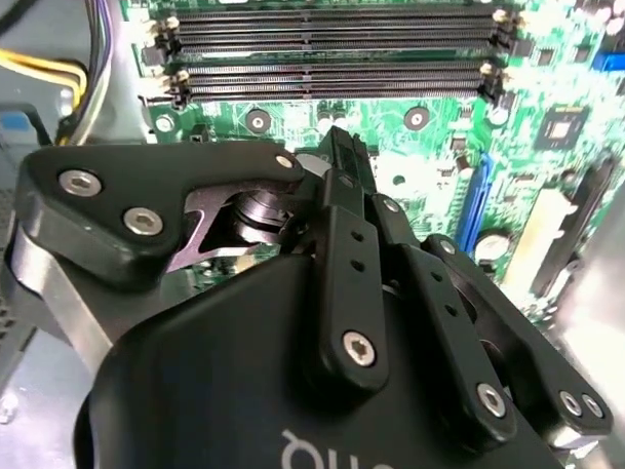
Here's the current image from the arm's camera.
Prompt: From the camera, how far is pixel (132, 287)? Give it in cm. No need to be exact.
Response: 7

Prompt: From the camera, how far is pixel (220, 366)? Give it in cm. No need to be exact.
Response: 6

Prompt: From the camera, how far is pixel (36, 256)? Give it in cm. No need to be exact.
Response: 7

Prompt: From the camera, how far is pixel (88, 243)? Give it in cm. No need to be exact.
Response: 7

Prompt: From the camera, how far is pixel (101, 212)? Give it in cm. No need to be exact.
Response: 7

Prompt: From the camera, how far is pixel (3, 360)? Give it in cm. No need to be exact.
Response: 11

